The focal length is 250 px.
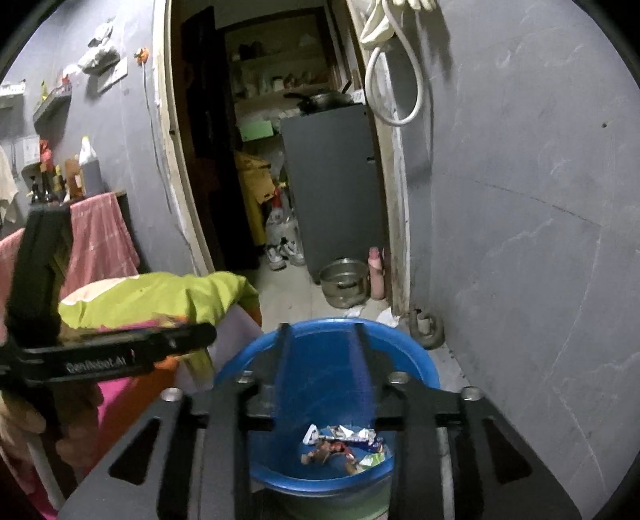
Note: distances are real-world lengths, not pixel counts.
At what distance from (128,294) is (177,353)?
36.9 centimetres

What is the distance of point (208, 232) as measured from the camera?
87.2 cm

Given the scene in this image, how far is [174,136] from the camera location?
2.121ft

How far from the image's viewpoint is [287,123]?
93.8 centimetres

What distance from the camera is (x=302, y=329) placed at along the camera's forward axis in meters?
0.374

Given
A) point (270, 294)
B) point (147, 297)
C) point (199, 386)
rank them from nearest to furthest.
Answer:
point (199, 386), point (147, 297), point (270, 294)

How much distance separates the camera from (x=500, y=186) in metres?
0.385

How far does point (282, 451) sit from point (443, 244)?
2.363 ft

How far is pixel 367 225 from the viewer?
1.164m

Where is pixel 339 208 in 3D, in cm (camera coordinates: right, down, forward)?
(10.4, -27.3, 112.5)

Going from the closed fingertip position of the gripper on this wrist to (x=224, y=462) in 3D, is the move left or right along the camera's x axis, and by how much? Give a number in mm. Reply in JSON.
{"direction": "left", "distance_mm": 24}

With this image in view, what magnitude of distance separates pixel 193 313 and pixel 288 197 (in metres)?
1.516

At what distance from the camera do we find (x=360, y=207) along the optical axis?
3.704 feet

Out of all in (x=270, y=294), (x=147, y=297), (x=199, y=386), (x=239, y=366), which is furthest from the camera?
(x=270, y=294)

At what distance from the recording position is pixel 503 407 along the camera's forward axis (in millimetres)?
408

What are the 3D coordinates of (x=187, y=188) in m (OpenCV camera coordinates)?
(-0.450, -0.270, 0.737)

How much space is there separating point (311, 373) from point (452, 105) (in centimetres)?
68.8

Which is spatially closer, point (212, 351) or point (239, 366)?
point (212, 351)

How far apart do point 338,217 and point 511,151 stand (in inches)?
34.12

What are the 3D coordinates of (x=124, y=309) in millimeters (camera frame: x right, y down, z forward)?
(-324, 72, 314)

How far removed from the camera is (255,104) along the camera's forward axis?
1.617 meters

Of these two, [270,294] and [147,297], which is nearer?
[147,297]

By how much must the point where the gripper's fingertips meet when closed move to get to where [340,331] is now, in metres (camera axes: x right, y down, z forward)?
(0.034, 0.063, 0.237)

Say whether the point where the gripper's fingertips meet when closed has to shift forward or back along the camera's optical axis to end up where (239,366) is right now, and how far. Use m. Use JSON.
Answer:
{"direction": "forward", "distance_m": 0.179}

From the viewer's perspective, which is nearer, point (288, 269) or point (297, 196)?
point (297, 196)

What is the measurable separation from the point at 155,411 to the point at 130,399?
0.530 ft

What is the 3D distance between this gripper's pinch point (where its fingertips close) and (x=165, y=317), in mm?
227
